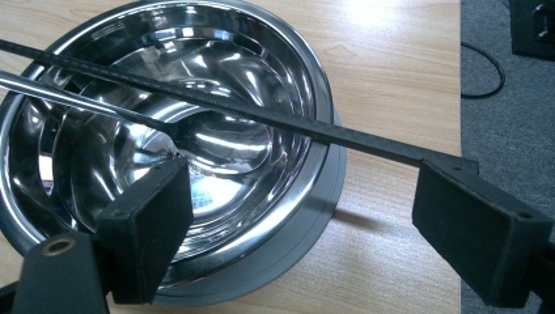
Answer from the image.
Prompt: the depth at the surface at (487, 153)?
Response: The depth is 33.1 in.

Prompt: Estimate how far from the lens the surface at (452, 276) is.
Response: The camera is 5.2 in from the surface at (452, 276).

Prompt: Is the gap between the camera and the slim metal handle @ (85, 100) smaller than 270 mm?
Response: Yes

